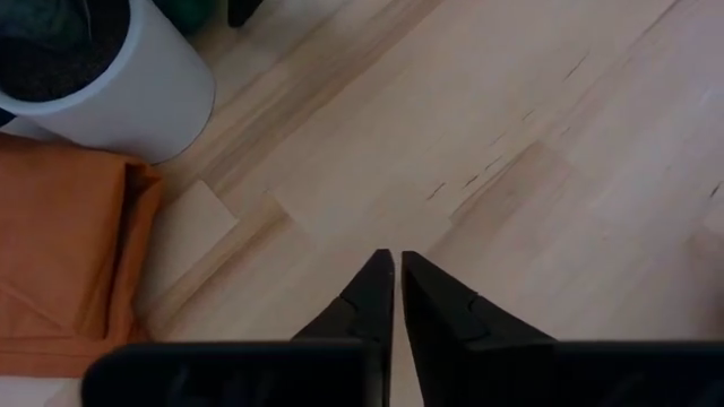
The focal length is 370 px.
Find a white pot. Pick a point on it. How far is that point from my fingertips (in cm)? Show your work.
Where the fingertips would meet: at (398, 271), depth ≈ 11.0 cm
White pot: at (137, 114), depth ≈ 20.1 cm
Forward = object depth - fingertip depth = 20.1 - 11.0 = 9.1 cm
Right of the fingertips ≈ -13.6 cm
Down from the fingertips ≈ -7.0 cm
Straight-line distance = √(forward² + right² + down²) = √(9.1² + (-13.6)² + (-7.0)²) = 17.8 cm
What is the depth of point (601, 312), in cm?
19.3
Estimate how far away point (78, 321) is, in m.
0.19
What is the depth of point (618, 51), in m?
0.23
